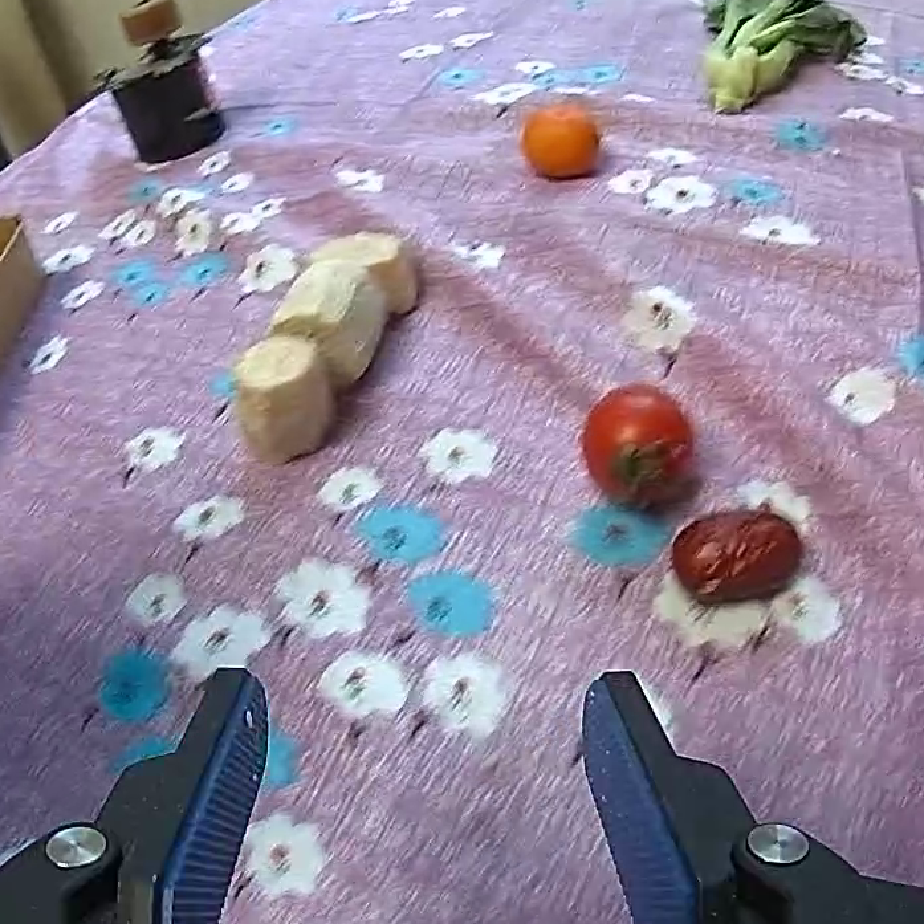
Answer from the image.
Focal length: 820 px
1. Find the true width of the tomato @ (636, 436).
about 28mm
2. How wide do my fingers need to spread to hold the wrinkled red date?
about 21mm
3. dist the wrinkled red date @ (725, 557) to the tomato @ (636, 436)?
about 36mm
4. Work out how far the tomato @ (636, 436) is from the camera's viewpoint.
about 190mm
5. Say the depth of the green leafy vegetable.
about 341mm
